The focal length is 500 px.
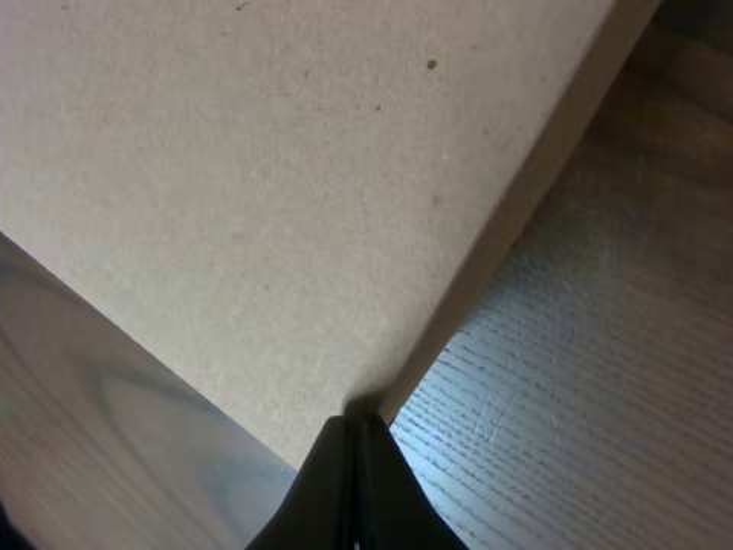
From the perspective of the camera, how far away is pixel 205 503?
10.25 inches

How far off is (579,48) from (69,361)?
309 millimetres

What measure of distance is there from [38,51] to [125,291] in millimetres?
59

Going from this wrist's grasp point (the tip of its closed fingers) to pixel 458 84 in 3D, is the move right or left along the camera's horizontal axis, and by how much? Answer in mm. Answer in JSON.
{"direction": "right", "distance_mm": 18}

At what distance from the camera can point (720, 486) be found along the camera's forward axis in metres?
0.16

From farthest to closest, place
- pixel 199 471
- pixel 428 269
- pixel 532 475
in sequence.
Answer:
pixel 199 471
pixel 532 475
pixel 428 269

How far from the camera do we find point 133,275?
111 millimetres

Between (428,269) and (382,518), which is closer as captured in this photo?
(382,518)

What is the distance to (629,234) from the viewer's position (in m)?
0.16

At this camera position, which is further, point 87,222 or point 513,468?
point 513,468

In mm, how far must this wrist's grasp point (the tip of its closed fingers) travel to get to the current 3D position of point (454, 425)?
112

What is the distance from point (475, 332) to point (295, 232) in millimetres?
113

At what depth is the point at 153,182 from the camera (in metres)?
0.10

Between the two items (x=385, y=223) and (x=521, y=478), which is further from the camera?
(x=521, y=478)

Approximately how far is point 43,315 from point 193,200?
0.25 metres

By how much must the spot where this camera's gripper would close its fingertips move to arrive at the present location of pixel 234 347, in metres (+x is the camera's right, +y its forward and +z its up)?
(-0.024, 0.008, 0.019)

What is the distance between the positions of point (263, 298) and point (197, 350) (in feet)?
0.07

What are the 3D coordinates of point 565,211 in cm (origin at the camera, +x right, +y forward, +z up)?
(6.7, 16.8, 2.1)

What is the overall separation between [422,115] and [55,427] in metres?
0.32

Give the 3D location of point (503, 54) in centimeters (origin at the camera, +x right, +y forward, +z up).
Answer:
(2.1, 7.5, 3.3)

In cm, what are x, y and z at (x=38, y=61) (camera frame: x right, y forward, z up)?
(-7.5, 11.0, 4.9)

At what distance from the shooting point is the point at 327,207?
3.53 inches

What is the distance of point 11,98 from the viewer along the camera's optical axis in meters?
0.12

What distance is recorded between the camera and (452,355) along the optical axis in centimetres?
19.2

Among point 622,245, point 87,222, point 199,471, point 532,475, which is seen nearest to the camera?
point 87,222

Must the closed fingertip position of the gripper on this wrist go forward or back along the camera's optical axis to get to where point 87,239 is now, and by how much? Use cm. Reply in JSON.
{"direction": "forward", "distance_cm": 1.9}

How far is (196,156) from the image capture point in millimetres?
98
